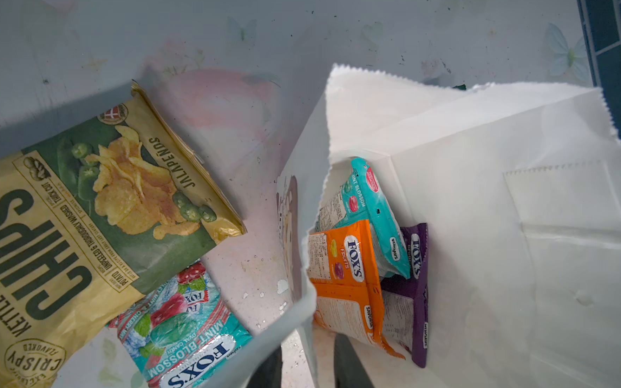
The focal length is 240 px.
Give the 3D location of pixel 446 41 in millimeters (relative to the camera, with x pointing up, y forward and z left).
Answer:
(230, 404, -222)

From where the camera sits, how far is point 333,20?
0.373 m

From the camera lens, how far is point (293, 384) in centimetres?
33.6

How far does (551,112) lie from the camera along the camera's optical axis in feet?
0.395

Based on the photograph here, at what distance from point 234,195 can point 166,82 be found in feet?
0.556

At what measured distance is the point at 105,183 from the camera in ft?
0.784

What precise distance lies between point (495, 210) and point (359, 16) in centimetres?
34.0

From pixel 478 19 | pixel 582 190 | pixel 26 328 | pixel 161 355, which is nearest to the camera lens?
pixel 582 190

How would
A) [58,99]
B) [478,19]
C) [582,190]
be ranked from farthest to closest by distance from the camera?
1. [478,19]
2. [58,99]
3. [582,190]

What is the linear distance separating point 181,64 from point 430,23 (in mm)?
387

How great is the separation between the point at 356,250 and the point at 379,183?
0.078 meters

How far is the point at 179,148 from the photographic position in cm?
28.9

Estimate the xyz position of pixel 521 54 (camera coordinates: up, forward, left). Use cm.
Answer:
(22.2, 42.8, -36.1)

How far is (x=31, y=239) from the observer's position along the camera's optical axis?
21.4 cm

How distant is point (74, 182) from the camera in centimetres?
23.3

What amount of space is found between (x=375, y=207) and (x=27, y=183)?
1.099 feet

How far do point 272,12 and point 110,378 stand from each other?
1.730 feet

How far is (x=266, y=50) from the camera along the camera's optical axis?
1.162ft

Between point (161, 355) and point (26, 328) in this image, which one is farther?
point (161, 355)

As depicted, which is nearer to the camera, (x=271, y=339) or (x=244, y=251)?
(x=271, y=339)

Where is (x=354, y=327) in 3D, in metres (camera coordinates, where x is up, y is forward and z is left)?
(-0.128, 0.236, -0.045)

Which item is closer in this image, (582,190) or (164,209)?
(582,190)

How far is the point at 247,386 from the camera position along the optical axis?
0.065m
